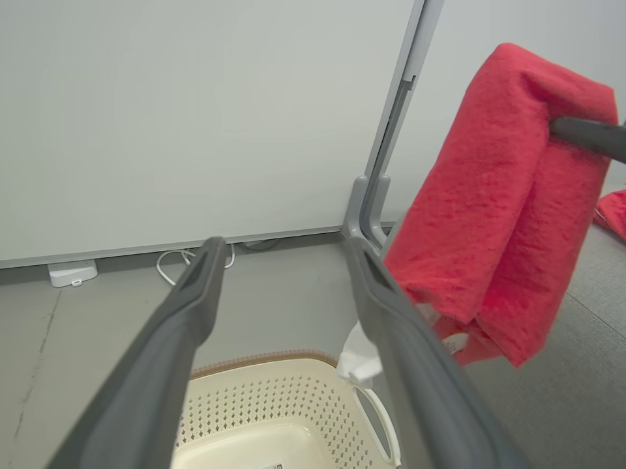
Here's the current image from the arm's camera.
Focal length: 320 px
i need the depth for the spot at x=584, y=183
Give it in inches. 6.4in.
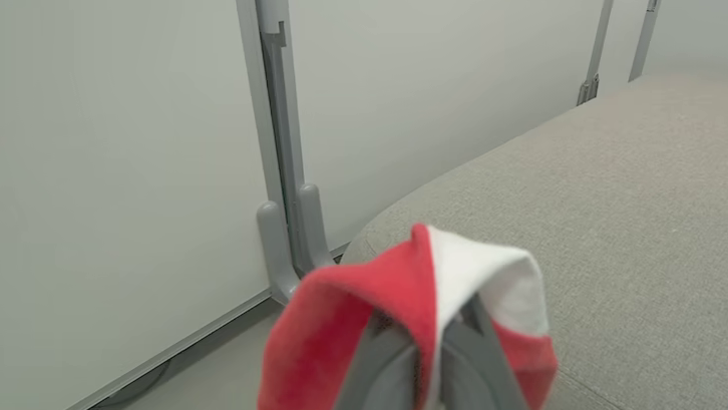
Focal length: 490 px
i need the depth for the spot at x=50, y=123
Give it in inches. 22.0in.
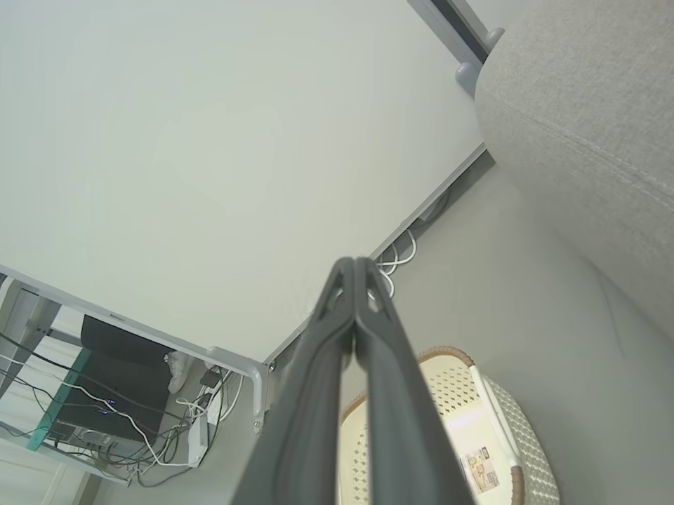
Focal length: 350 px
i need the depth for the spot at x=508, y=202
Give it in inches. 27.5in.
